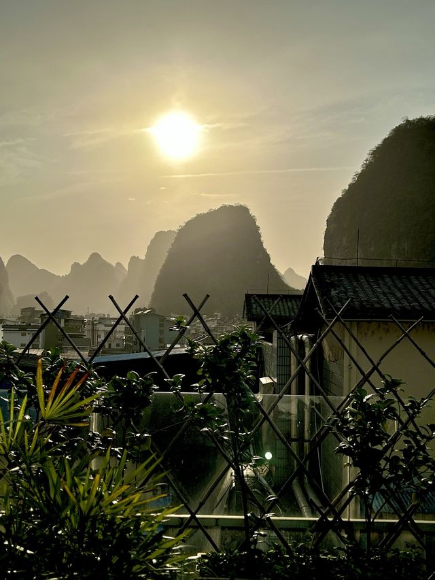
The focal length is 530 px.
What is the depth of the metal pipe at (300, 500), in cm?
295.8
